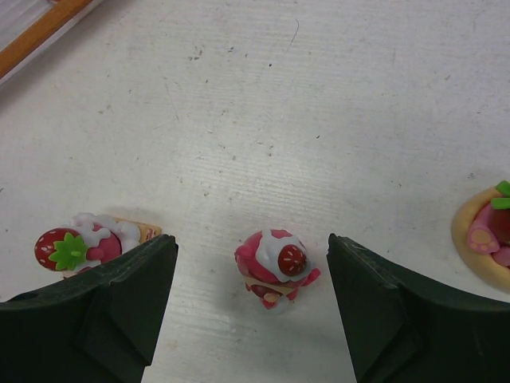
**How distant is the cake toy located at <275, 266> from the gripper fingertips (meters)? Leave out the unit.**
0.022

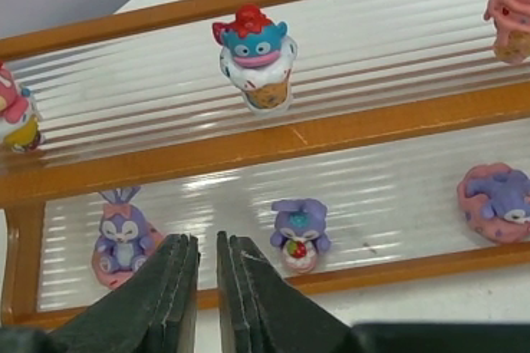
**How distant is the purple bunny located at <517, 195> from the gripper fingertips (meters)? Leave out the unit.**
0.322

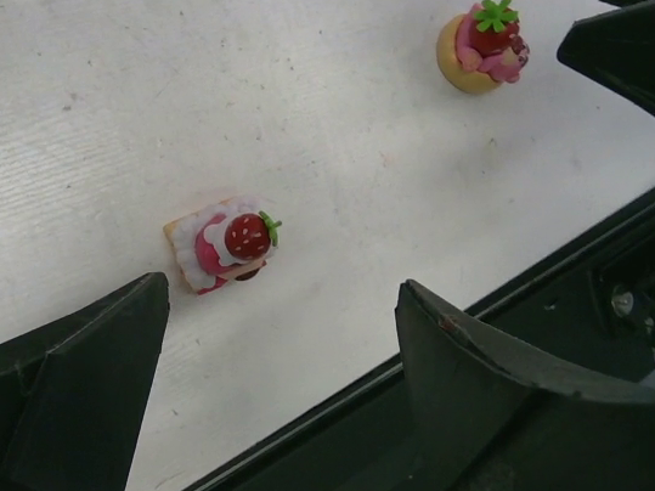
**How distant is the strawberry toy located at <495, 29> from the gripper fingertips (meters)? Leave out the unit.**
0.246

